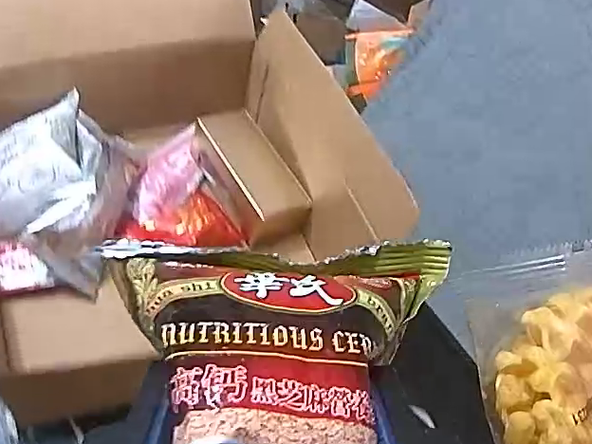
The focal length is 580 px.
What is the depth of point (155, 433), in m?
0.09
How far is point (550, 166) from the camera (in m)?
0.60
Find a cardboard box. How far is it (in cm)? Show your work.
Pixel: (265, 195)
Opposite edges: (213, 114), (288, 234)
Apparent size = √((288 − 213)² + (234 − 114)²) = 142 px
Physical size ≈ 10.8 cm
Depth = focal length × physical size ÷ apparent size = 580 × 10.8 ÷ 142 = 44.1 cm
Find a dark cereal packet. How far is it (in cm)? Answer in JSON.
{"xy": [269, 345], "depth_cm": 10.7}
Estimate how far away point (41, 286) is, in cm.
37.0
